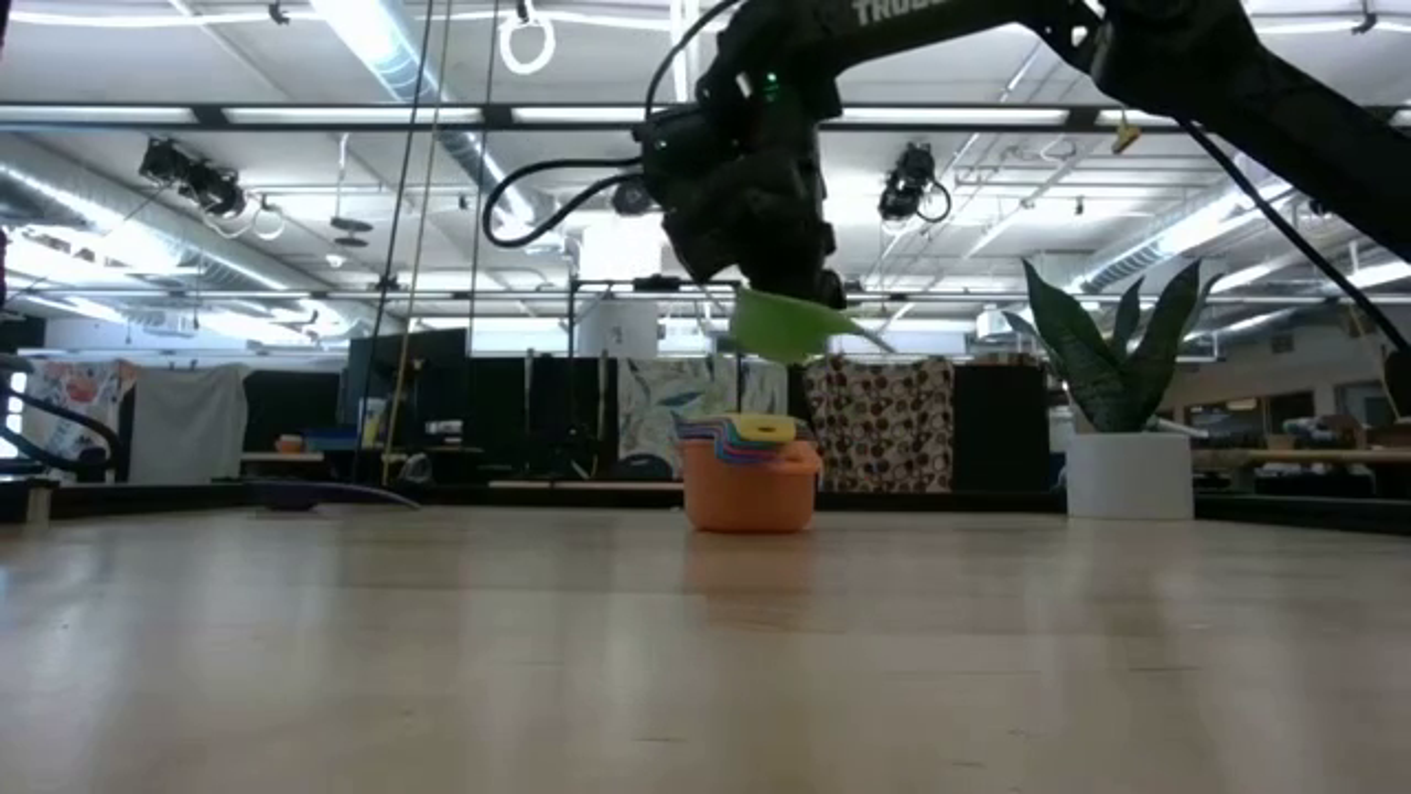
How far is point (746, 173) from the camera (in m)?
0.420
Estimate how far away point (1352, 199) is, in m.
0.411
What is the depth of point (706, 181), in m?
0.429
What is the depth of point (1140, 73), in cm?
45.5
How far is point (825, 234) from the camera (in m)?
0.504
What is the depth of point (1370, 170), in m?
0.397
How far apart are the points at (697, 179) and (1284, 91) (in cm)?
36.4
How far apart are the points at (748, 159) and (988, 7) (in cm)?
22.0
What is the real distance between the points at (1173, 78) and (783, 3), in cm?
25.8
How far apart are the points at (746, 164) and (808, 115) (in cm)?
12.7
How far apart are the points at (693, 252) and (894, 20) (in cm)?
21.1
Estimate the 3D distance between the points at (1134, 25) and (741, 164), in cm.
25.3
